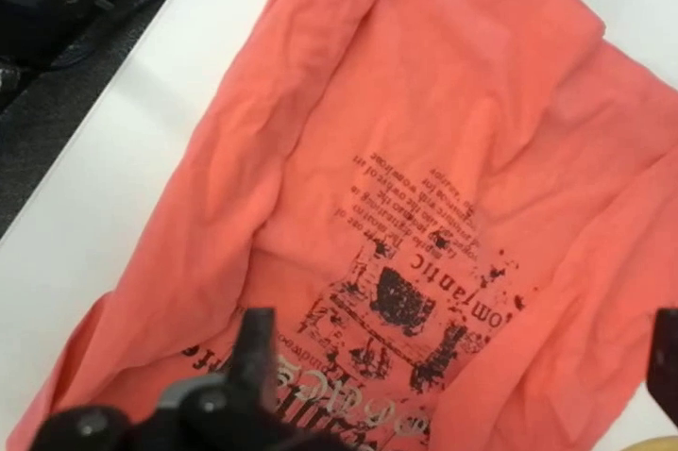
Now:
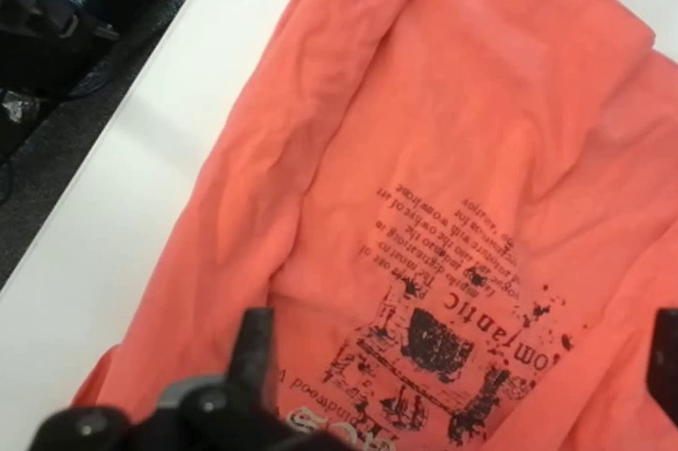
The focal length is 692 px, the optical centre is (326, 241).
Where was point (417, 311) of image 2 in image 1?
[386, 270]
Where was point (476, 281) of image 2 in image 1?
[440, 244]
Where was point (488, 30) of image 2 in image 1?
[458, 15]
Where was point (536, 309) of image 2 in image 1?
[493, 272]
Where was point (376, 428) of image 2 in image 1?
[344, 376]
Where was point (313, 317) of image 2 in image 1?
[290, 272]
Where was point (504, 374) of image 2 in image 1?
[462, 329]
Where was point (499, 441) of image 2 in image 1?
[455, 390]
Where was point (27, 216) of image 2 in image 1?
[4, 185]
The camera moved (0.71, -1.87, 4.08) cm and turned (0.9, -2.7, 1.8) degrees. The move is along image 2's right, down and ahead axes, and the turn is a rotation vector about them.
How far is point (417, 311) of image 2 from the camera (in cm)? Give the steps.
In image 1: (386, 270)
Lens distortion: small
Corrected for the turn = (386, 270) rotated by (-0.9, 2.7, -1.8) degrees = (420, 279)
Disparity in y = 279 - 311 = -32 px
Pixels from centre = 279 - 241 = 38 px
Depth = (focal length * move down - pixels from centre * move ahead) / disparity = (692 * (-1.87) - 38 * 4.08) / (-32) = (-1294.04 - 155.04) / (-32) = -1449.08 / (-32) = 45.3 cm
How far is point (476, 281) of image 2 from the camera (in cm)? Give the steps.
In image 1: (440, 244)
Lens distortion: small
Corrected for the turn = (440, 244) rotated by (-0.9, 2.7, -1.8) degrees = (474, 251)
Disparity in y = 251 - 281 = -30 px
Pixels from centre = 251 - 241 = 10 px
Depth = (focal length * move down - pixels from centre * move ahead) / disparity = (692 * (-1.87) - 10 * 4.08) / (-30) = (-1294.04 - 40.8) / (-30) = -1334.84 / (-30) = 44.5 cm
